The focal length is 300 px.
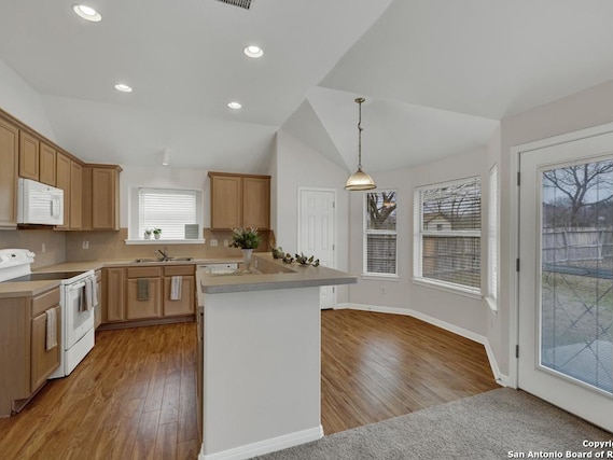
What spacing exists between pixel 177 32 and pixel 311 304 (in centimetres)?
229

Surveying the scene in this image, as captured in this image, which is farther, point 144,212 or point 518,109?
point 144,212

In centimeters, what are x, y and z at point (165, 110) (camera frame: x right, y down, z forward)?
(-185, -157, 399)

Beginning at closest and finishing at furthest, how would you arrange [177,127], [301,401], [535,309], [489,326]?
[301,401] → [535,309] → [489,326] → [177,127]

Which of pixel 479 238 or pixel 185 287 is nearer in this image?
pixel 479 238

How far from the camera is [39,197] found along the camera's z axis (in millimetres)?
3136

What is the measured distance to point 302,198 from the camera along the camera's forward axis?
16.6 feet

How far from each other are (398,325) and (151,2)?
447 centimetres

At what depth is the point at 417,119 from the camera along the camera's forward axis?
3746 mm

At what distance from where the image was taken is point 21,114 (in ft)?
10.7

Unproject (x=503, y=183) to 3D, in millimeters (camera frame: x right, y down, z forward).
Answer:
(1854, -436, 2818)

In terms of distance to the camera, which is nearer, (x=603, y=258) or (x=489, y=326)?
(x=603, y=258)

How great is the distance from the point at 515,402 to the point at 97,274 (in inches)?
190

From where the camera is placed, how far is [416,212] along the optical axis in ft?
15.8

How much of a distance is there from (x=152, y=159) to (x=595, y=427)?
5.91 meters

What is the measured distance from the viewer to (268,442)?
191 centimetres

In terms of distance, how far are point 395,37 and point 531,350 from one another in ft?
9.27

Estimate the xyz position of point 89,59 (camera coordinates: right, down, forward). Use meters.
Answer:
(-1.97, -1.55, 2.77)

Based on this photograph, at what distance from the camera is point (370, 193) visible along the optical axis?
5.27 m

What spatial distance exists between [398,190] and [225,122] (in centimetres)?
291

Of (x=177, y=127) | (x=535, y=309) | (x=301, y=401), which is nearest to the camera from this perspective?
(x=301, y=401)

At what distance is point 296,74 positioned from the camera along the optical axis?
299 centimetres

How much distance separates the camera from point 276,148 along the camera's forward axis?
491cm
